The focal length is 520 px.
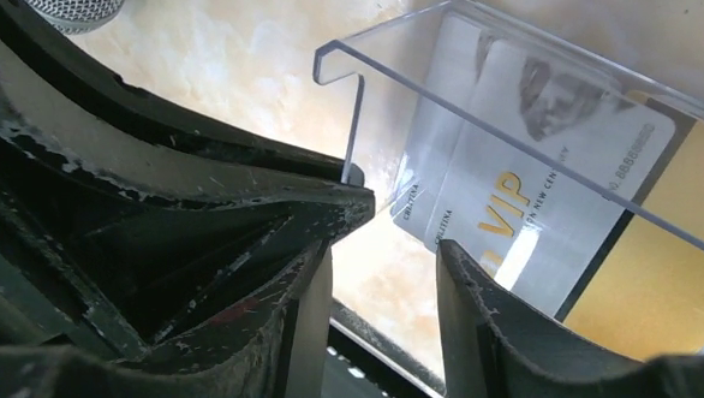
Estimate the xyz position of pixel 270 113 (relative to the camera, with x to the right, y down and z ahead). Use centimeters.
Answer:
(-3.7, -3.9, 24.1)

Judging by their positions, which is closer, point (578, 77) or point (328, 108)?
point (578, 77)

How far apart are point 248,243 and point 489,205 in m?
0.080

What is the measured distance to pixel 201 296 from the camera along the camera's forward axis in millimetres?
141

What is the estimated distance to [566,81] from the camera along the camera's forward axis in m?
0.137

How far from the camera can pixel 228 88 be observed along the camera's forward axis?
0.825 feet

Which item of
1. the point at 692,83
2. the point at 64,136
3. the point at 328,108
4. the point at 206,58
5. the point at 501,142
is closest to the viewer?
the point at 64,136

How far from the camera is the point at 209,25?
0.237 m

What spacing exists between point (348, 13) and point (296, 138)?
69 millimetres

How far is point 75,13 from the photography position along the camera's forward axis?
23.5 centimetres

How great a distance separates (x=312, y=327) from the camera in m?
0.113

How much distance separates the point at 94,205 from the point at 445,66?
0.342 feet

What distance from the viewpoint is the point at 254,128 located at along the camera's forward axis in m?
0.253

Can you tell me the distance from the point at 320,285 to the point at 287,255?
4.0 centimetres

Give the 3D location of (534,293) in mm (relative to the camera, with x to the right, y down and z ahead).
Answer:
(63, 33, 177)

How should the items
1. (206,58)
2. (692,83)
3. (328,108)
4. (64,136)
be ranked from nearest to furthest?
(64,136) < (692,83) < (328,108) < (206,58)

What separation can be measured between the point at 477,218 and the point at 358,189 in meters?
0.044

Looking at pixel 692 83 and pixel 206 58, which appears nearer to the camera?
pixel 692 83

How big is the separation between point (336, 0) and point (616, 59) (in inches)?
3.92

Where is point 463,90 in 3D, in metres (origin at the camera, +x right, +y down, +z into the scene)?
(0.035, -0.034, 0.158)

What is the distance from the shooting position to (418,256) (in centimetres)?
22.5

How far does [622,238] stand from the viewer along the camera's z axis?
14.8cm

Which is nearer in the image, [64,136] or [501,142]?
[64,136]
